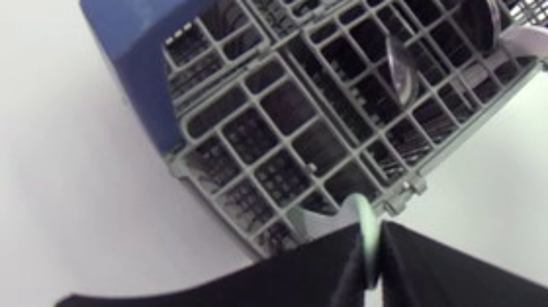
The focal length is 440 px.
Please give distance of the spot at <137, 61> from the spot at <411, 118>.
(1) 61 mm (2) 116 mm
2
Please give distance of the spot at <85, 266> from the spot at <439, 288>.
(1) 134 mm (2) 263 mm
2
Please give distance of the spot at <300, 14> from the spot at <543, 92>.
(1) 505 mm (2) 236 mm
2
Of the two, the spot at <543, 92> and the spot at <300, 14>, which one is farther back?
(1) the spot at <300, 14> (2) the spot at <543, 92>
2
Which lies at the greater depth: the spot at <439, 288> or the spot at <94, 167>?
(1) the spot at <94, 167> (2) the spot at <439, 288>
1
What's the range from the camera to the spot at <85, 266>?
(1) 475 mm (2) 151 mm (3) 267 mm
3
